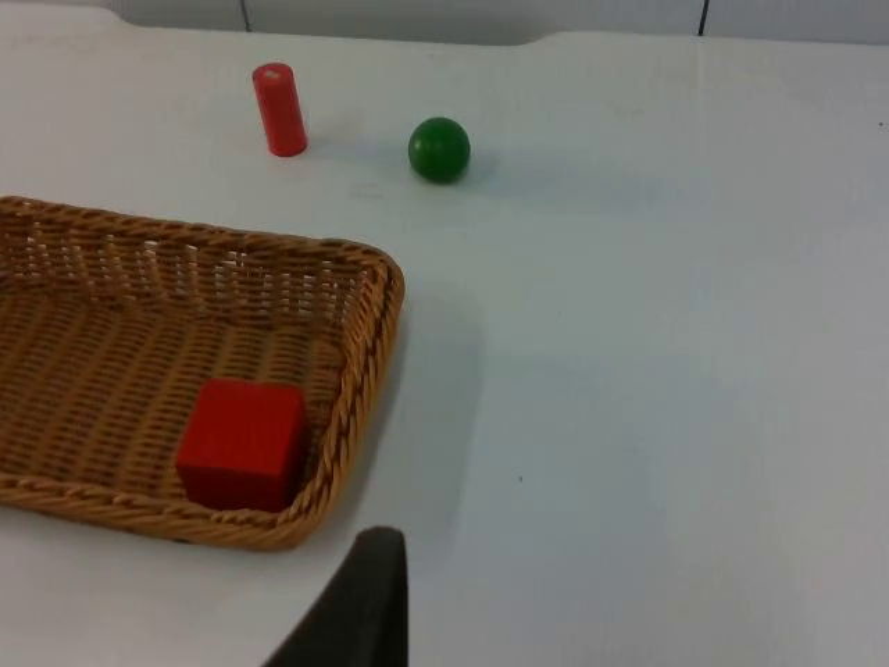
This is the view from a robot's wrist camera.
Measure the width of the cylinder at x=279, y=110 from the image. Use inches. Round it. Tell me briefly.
The estimated width of the cylinder at x=279, y=110 is 1in.
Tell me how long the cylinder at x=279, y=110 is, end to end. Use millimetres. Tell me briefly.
Taking its longest dimension, the cylinder at x=279, y=110 measures about 68mm.
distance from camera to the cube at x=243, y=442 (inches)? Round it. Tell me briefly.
Measured from the camera, the cube at x=243, y=442 is 15in away.
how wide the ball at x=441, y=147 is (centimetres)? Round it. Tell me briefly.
The true width of the ball at x=441, y=147 is 4cm.
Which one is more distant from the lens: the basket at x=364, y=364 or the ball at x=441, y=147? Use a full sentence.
Of the basket at x=364, y=364 and the ball at x=441, y=147, the camera is farther from the ball.
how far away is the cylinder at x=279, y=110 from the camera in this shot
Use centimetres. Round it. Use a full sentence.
In camera coordinates, the cylinder at x=279, y=110 has a depth of 61cm.
